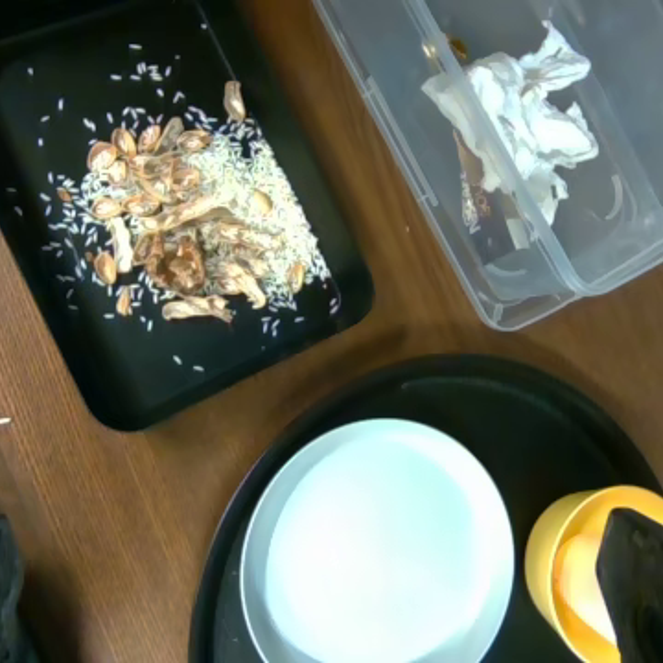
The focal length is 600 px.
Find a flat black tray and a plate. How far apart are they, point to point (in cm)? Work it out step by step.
Flat black tray: at (0, 111), depth ~ 36.7 cm
Plate: at (380, 542), depth ~ 40.0 cm
Offset across the image ~ 36.5 cm
Depth offset = 40.0 - 36.7 = 3.3 cm
Straight-line distance = sqrt(offset across the image**2 + depth offset**2) = sqrt(36.5**2 + 3.3**2) = 36.6 cm
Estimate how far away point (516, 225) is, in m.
0.412
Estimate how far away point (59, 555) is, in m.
0.352
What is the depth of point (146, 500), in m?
0.368
